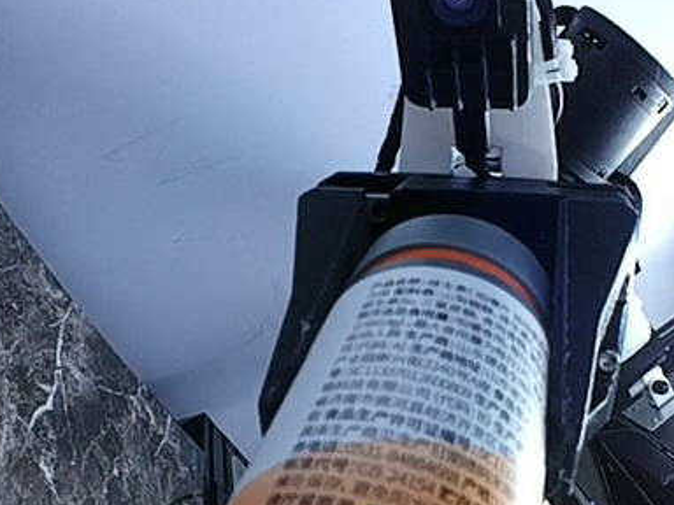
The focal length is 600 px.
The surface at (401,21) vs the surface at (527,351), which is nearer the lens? surface at (527,351)
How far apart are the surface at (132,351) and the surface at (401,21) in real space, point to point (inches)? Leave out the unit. 24.2
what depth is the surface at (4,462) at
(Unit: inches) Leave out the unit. 13.3
